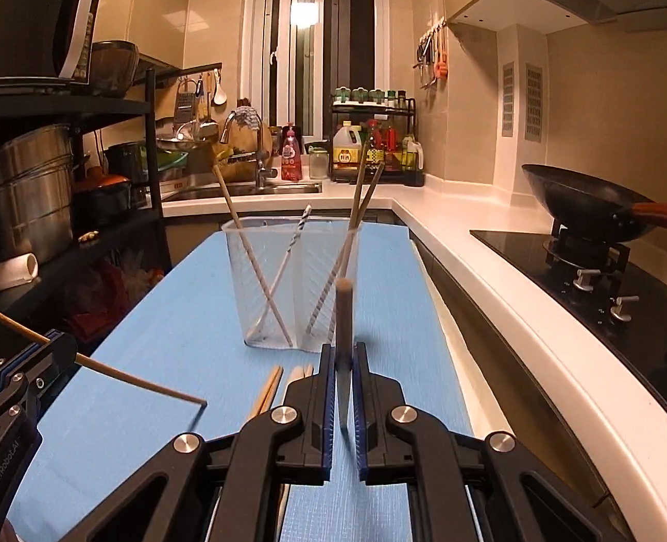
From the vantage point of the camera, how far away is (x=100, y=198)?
72.0 cm

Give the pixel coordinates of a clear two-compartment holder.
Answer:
(235,269)

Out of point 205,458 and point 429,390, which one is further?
point 429,390

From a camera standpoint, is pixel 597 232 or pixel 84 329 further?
pixel 84 329

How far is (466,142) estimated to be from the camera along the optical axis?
3.453ft

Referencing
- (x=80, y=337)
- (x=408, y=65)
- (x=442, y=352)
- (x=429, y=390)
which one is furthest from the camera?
(x=408, y=65)

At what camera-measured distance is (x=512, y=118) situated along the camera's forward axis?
0.917m

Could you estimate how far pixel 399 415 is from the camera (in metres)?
0.073

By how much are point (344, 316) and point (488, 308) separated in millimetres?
366

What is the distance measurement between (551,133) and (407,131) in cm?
71.3

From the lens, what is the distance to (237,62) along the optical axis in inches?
51.12

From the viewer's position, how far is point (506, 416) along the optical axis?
0.889 ft

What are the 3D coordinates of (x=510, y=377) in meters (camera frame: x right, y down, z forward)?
(0.217, 0.130, 0.328)

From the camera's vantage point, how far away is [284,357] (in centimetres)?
36.9

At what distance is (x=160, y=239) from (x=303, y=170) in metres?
0.797

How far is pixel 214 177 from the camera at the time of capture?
58.97 inches

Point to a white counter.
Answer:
(522,311)

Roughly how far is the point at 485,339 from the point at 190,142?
139.2 cm

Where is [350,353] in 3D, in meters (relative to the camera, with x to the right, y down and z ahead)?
(0.006, 0.031, 0.117)

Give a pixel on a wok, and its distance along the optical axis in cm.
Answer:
(595,212), 38.5 cm
